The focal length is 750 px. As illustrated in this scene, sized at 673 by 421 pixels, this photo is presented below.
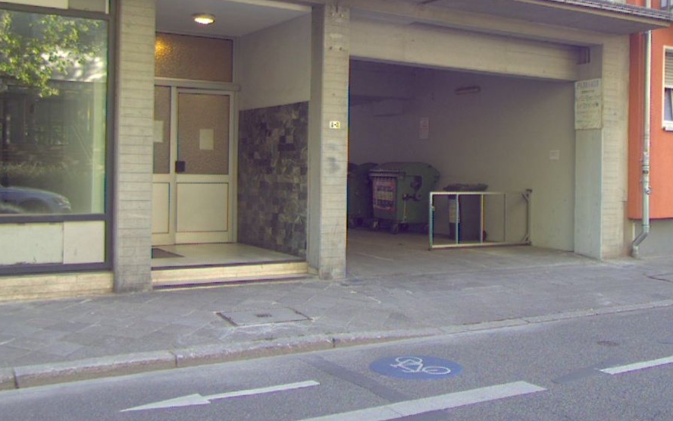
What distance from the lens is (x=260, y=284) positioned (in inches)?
340

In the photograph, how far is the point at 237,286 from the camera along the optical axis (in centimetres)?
854

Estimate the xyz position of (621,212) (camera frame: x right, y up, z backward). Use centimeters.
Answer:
(471, -3, -1251)

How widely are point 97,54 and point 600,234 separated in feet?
27.3

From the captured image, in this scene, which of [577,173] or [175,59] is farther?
[577,173]

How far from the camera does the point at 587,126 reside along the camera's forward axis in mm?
12299

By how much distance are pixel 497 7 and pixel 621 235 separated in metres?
4.43

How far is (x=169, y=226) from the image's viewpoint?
11.1 m

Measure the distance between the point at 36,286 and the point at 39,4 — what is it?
9.26ft

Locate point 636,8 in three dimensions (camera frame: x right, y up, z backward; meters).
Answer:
(4.41, 2.85, -10.94)

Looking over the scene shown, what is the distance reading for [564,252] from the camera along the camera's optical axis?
12080 millimetres

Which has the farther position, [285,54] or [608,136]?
[608,136]

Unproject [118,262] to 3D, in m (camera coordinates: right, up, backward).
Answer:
(-2.40, -0.54, -8.18)

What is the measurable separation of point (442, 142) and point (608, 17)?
502 centimetres

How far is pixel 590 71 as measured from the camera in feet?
40.0

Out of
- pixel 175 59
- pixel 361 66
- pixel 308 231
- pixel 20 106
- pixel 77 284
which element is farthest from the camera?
pixel 361 66

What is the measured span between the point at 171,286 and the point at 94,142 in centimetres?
187

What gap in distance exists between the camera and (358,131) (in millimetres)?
18371

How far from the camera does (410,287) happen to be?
899 centimetres

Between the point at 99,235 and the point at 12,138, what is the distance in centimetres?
761

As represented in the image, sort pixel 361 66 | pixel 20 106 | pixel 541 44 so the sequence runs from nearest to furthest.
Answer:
pixel 541 44, pixel 20 106, pixel 361 66

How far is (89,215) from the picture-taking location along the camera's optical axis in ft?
26.5
